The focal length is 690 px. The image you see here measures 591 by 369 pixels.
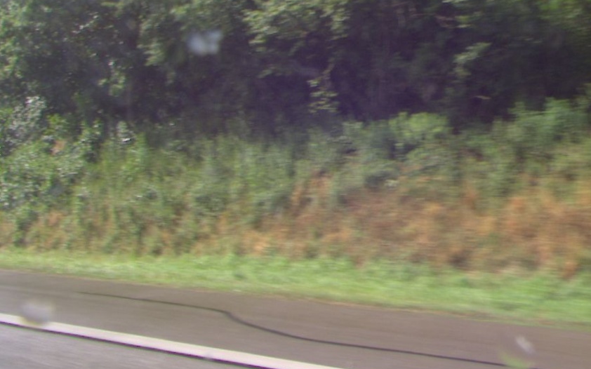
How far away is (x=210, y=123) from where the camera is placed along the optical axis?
21.4 meters

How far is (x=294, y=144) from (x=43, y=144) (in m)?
10.7

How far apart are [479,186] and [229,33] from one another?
393 inches

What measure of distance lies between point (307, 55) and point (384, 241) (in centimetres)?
902

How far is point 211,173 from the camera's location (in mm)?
17917

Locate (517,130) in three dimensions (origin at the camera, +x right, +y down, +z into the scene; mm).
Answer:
(4674, -1082, 14074)

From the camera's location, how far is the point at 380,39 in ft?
59.3

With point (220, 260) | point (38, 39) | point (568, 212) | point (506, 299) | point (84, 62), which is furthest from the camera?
point (84, 62)

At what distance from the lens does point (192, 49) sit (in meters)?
20.9

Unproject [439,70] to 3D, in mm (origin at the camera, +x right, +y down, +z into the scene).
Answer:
(4090, -3119, 19317)

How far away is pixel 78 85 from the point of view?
26.6 meters

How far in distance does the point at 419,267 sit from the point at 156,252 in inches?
270

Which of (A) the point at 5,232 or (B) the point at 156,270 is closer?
(B) the point at 156,270

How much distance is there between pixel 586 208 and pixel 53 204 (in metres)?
15.1

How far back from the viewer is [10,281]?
11.6 m

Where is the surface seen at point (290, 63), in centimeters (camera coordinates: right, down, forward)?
(-12, -333, 1985)

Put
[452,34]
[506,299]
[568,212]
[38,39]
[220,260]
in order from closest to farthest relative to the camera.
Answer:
[506,299]
[568,212]
[220,260]
[452,34]
[38,39]

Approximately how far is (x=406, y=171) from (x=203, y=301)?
19.8 feet

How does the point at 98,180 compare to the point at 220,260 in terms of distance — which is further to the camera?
the point at 98,180

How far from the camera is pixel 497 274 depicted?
10906mm

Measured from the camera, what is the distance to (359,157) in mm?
15971

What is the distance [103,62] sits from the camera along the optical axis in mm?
29390

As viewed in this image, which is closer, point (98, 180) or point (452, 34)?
point (452, 34)
